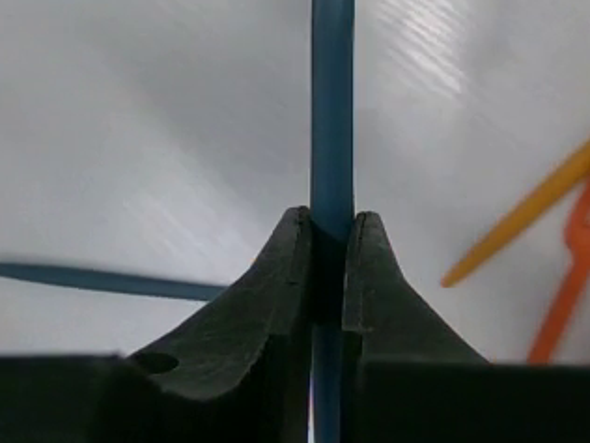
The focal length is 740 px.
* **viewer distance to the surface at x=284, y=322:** 91 millimetres.
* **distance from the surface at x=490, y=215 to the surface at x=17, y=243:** 207 millimetres.
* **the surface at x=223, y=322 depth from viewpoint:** 91 millimetres.
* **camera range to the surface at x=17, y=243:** 339 millimetres.
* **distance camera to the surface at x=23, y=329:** 344 millimetres.
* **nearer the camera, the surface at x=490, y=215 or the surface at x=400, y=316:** The surface at x=400, y=316.
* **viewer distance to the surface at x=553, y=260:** 268 millimetres.
